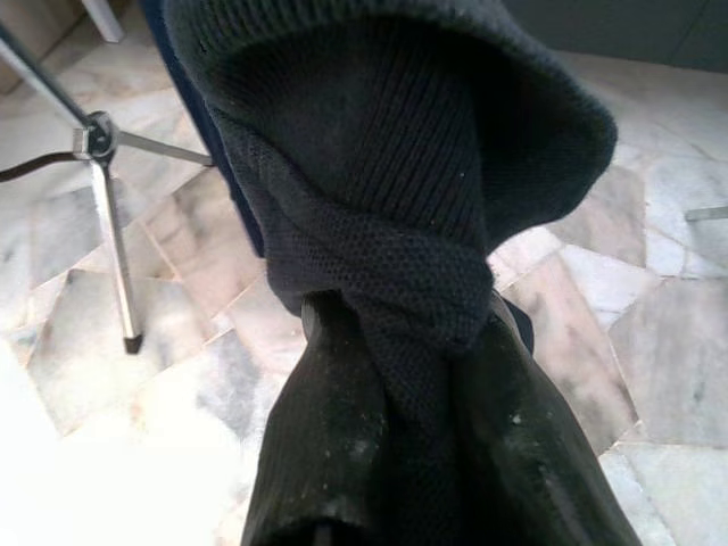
- closest to cam between the spot at (400, 273) and the spot at (130, 369)?
- the spot at (400, 273)
- closest to cam between the spot at (698, 511) and the spot at (230, 283)?
- the spot at (698, 511)
- closest to cam between the spot at (163, 213) and the spot at (21, 365)?
- the spot at (21, 365)
- Tell me if the spot at (16, 455) is beyond 70in from the camera. True or false?
- false
- Estimate how far the spot at (400, 273) lies from the spot at (21, 365) in the physical scene.
- roughly 40.9in
